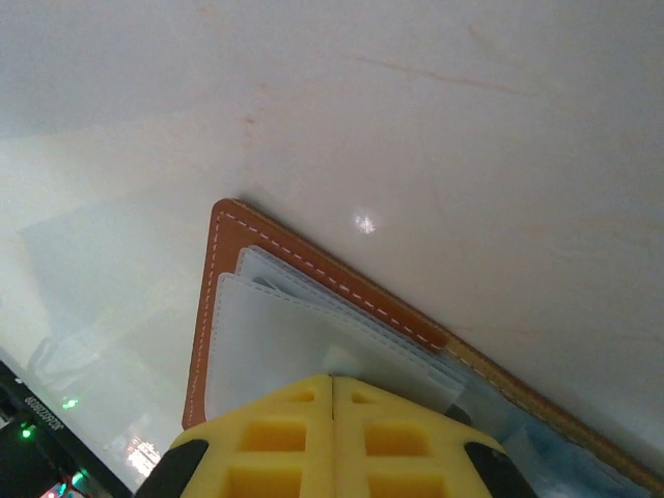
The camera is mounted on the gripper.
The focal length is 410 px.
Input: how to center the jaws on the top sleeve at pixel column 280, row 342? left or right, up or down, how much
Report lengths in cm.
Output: left: 1.4 / up: 0.6
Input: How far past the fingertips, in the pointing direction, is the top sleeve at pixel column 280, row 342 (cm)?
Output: 1.0
